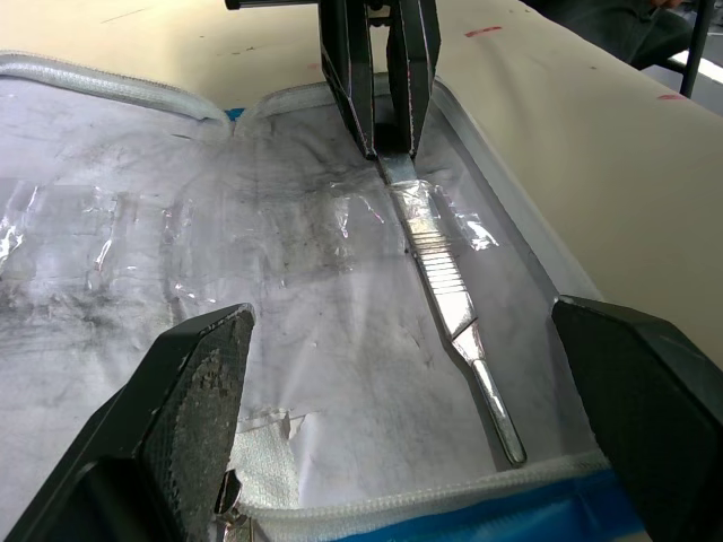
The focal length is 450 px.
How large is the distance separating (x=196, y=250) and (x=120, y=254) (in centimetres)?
1.9

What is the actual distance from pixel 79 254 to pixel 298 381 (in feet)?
0.223

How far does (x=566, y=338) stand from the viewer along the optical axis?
88 mm

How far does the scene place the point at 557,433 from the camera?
85 millimetres

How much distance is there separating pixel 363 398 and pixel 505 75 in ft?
0.468

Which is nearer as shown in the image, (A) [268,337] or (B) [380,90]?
(A) [268,337]

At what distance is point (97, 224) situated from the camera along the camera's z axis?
123 millimetres

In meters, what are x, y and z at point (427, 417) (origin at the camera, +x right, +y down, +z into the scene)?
(0.013, 0.029, 0.089)

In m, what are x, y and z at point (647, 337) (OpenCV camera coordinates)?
(0.044, 0.010, 0.068)

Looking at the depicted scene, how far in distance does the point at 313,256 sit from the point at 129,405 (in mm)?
64

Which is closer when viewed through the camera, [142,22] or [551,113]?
[551,113]

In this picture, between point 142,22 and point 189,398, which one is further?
point 142,22

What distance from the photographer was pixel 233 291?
0.112 metres

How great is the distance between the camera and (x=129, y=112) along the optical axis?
0.162 meters

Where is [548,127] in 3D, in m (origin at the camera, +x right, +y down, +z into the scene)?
(0.062, -0.048, 0.149)

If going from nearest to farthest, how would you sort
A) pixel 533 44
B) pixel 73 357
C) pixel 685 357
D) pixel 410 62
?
1. pixel 685 357
2. pixel 73 357
3. pixel 410 62
4. pixel 533 44

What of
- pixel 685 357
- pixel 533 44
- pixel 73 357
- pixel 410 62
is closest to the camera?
pixel 685 357

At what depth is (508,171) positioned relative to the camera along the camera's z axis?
12.9cm

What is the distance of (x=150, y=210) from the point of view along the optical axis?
12.9cm

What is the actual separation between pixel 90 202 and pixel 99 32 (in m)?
0.155

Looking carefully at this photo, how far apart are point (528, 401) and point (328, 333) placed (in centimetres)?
4.5

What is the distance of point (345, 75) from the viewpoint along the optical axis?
5.53 inches

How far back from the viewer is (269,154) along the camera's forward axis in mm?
148
